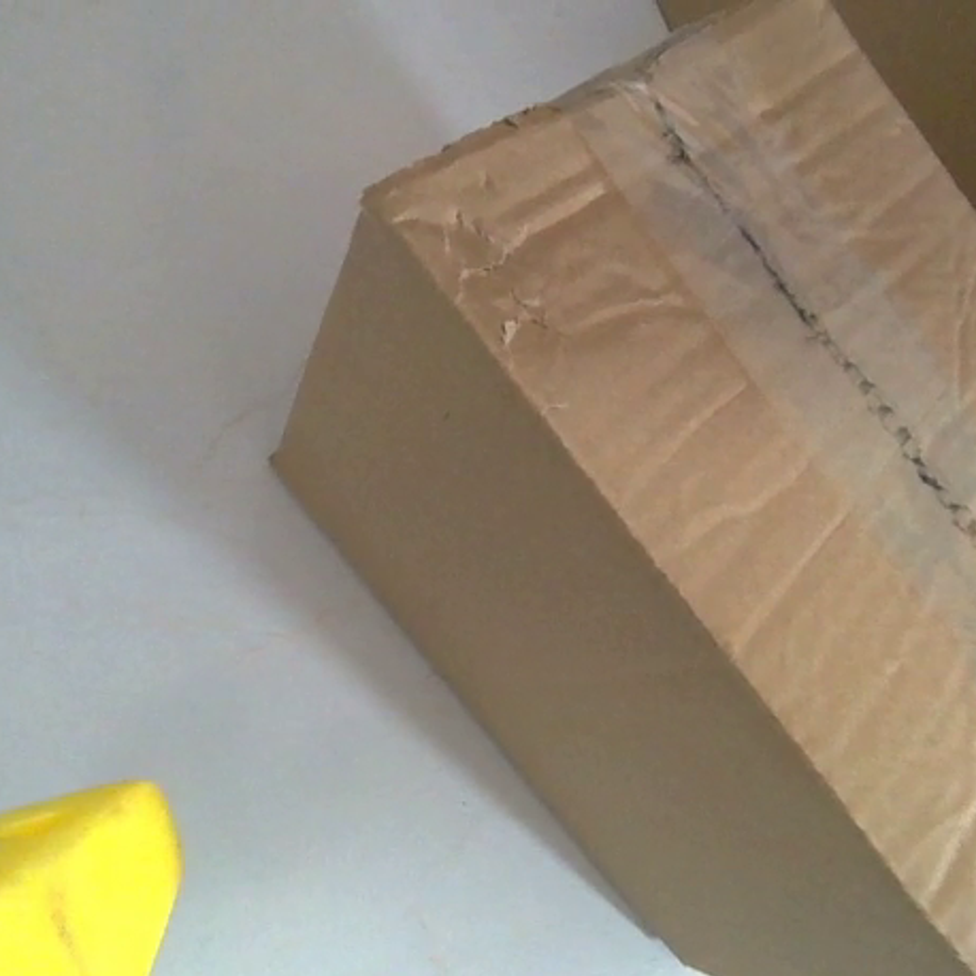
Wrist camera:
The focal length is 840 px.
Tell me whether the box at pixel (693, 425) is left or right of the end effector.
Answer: Right
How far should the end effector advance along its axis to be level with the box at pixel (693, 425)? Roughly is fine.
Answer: 0.08 meters
